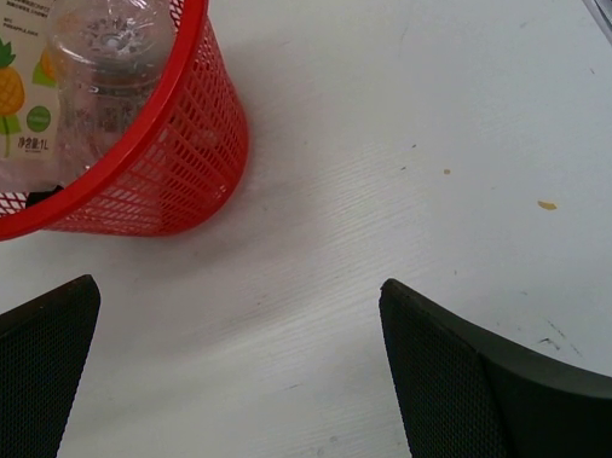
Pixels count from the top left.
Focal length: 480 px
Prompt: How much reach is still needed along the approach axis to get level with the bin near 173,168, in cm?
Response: 14.4

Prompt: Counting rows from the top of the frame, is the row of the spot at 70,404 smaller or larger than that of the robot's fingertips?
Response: larger

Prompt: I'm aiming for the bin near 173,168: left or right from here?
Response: left

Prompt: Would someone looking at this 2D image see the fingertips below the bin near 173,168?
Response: yes

